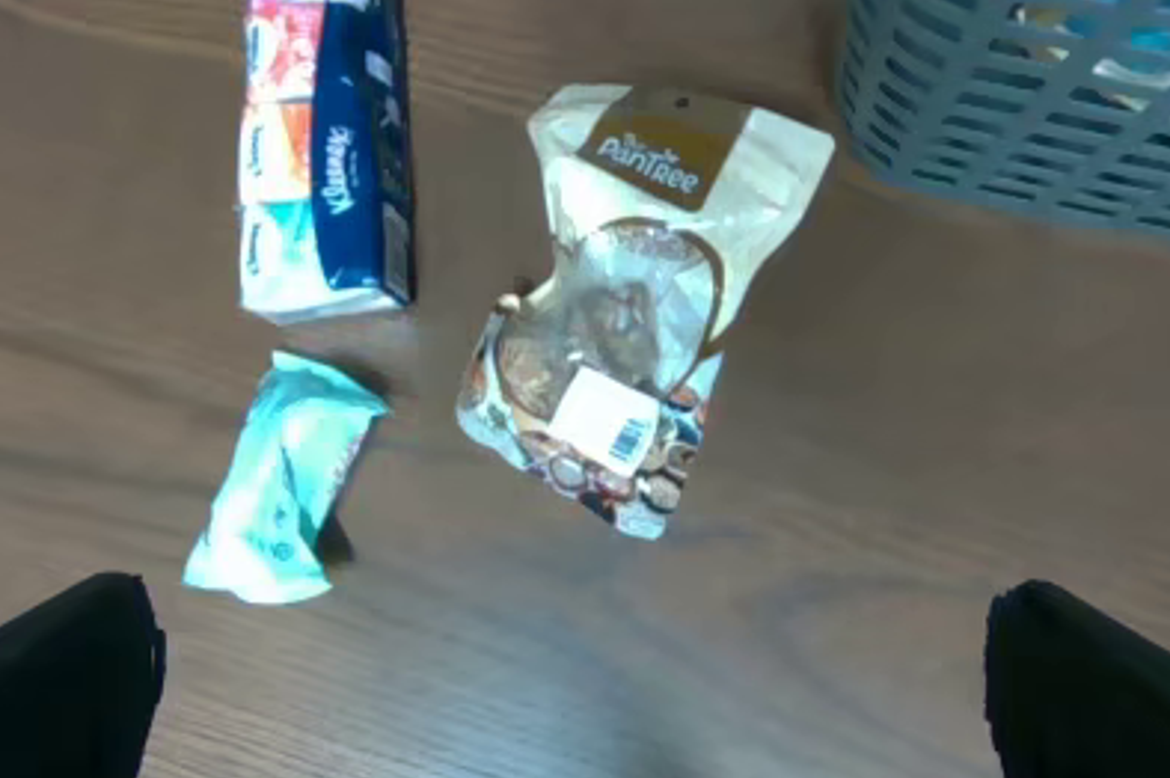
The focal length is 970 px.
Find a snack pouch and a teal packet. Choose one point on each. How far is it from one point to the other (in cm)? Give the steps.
Snack pouch: at (684, 170), depth ≈ 47.2 cm
Teal packet: at (313, 408), depth ≈ 45.8 cm
Gap in the image plane ≈ 21.1 cm
Depth gap = 47.2 - 45.8 = 1.4 cm
Distance = √(gap in the image plane² + depth gap²) = √(21.1² + 1.4²) = 21.1 cm
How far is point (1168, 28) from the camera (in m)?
0.278
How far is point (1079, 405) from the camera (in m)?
0.471
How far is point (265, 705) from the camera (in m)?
0.471
